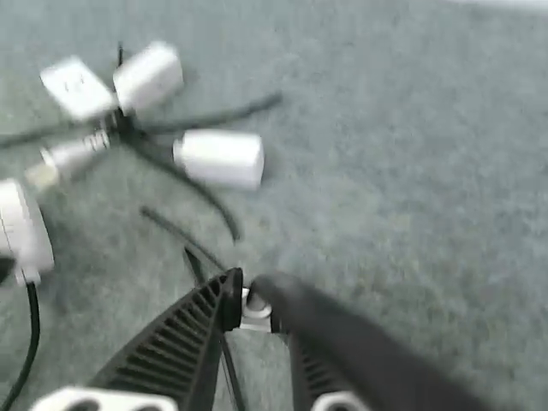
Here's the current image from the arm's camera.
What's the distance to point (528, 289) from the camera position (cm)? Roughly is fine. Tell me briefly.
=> The picture puts point (528, 289) at a depth of 22cm.
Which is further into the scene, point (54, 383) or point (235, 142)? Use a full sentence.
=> Of point (54, 383) and point (235, 142), the more remote from the camera is point (235, 142).
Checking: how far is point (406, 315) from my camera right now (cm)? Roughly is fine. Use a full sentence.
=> From where the picture was taken, point (406, 315) is about 22cm away.
